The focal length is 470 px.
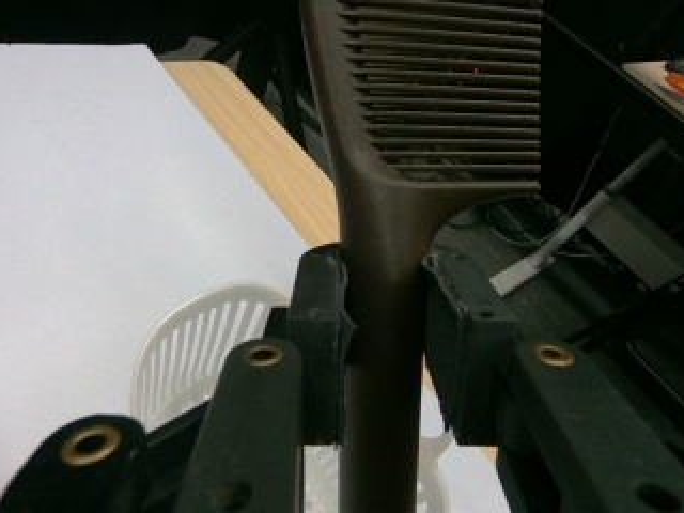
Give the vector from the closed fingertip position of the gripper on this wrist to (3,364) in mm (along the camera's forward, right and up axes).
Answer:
(129, -186, -50)

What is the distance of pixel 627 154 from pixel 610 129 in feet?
0.41

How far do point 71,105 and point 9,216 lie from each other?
0.13m

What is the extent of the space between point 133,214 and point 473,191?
298mm

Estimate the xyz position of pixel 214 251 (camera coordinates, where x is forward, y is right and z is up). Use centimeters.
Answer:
(34.1, -9.3, 0.4)

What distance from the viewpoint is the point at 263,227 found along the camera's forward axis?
37.5cm

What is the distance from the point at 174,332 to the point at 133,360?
88mm

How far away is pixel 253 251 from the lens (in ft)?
1.16

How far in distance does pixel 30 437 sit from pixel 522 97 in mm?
259

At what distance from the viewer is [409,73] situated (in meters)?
0.09

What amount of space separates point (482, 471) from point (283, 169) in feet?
1.00

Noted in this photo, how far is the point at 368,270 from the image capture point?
9.3cm

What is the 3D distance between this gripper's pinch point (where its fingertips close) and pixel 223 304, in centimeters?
12.3

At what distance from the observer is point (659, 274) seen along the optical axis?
1.32 meters

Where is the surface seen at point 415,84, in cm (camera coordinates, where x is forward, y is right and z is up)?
(9.3, 1.5, 3.4)

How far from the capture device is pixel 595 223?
1416 millimetres

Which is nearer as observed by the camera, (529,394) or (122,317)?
(529,394)

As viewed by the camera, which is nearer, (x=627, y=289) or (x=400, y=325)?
(x=400, y=325)

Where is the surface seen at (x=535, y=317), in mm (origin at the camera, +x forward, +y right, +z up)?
(1464, 611, -192)

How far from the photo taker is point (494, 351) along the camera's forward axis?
2.89 inches

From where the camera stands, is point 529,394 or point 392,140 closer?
point 529,394

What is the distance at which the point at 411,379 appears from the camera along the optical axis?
0.10 m

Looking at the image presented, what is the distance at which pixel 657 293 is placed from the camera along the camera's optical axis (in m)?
0.93

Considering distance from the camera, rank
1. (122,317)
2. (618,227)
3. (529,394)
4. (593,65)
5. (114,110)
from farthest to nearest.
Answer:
1. (618,227)
2. (593,65)
3. (114,110)
4. (122,317)
5. (529,394)

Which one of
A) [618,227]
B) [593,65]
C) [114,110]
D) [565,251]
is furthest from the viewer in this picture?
[565,251]

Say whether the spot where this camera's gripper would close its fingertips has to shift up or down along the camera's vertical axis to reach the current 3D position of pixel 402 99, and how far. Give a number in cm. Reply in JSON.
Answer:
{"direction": "up", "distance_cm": 3.8}

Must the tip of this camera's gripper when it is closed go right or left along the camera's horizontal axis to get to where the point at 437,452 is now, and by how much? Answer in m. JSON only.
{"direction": "right", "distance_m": 0.030}
